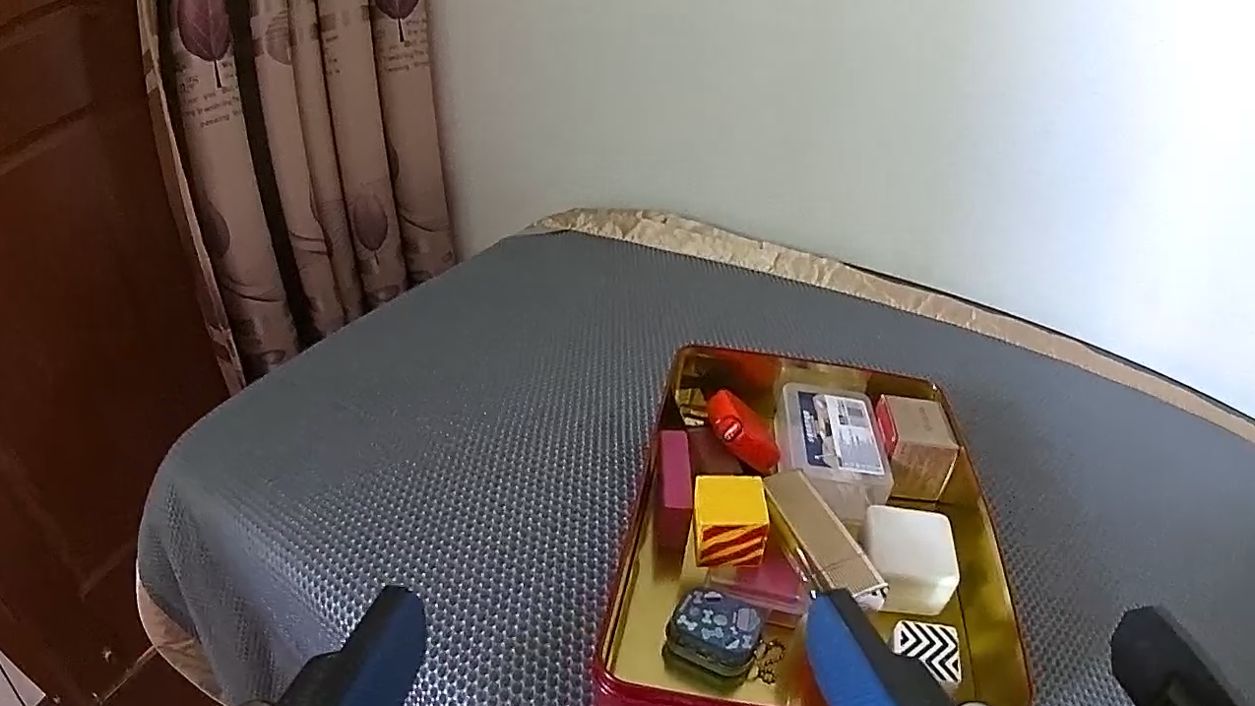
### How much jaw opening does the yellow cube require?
0.034 m.

